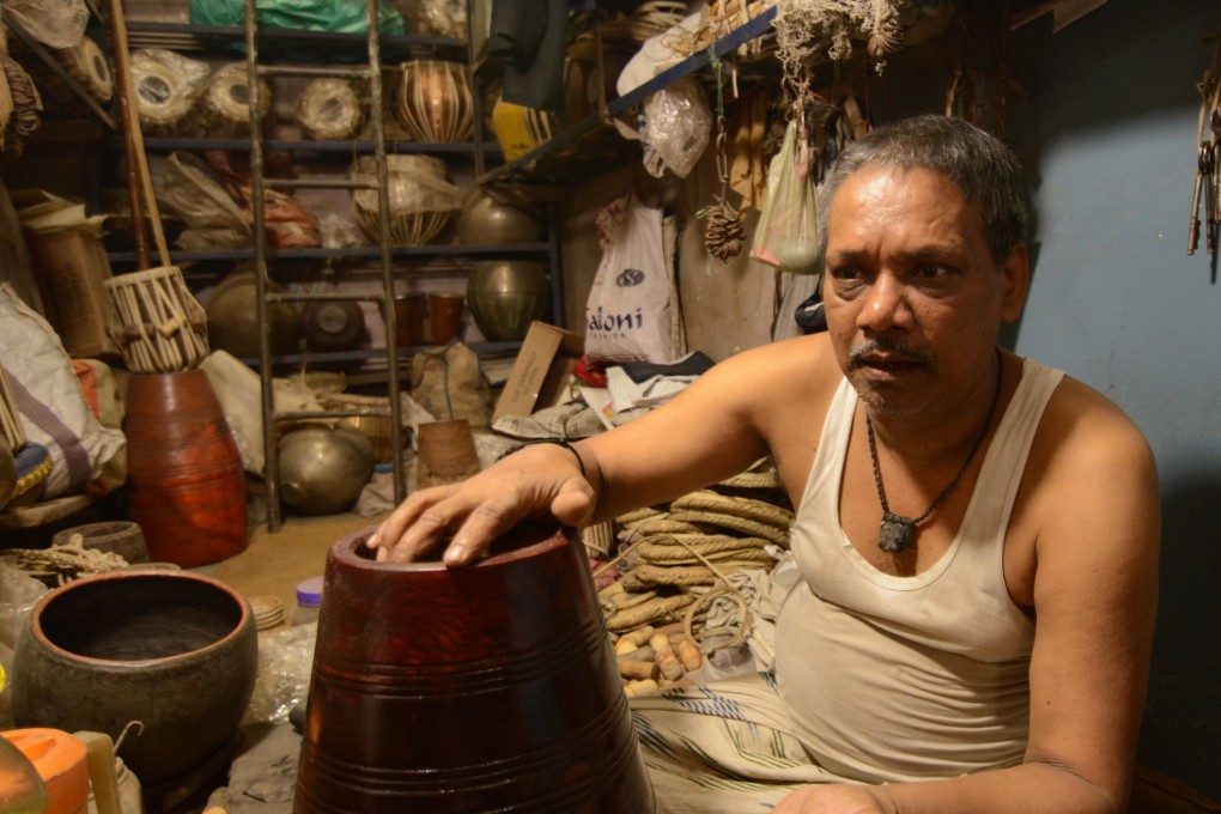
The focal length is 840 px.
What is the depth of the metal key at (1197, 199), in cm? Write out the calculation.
Edge pixels: (1205, 143), (1190, 255)
Actual size ≈ 21.9 cm
Size in the image = √((1205 − 1190)² + (255 − 143)²) = 113 px
Depth = focal length × actual size ÷ size in the image = 840 × 21.9 ÷ 113 = 162.8 cm
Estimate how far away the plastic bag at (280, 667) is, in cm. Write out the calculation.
Edge pixels: (294, 626), (275, 723)
Actual size ≈ 29.3 cm
Size in the image = √((294 − 275)² + (723 − 626)²) = 99 px
Depth = focal length × actual size ÷ size in the image = 840 × 29.3 ÷ 99 = 248.6 cm
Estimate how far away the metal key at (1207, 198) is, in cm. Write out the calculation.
Edge pixels: (1208, 140), (1207, 252)
Actual size ≈ 21.5 cm
Size in the image = √((1208 − 1207)² + (252 − 140)²) = 112 px
Depth = focal length × actual size ÷ size in the image = 840 × 21.5 ÷ 112 = 161.2 cm
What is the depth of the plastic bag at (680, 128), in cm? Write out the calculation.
Edge pixels: (684, 79), (684, 178)
Actual size ≈ 37.7 cm
Size in the image = 178 − 79 = 99 px
Depth = focal length × actual size ÷ size in the image = 840 × 37.7 ÷ 99 = 319.9 cm
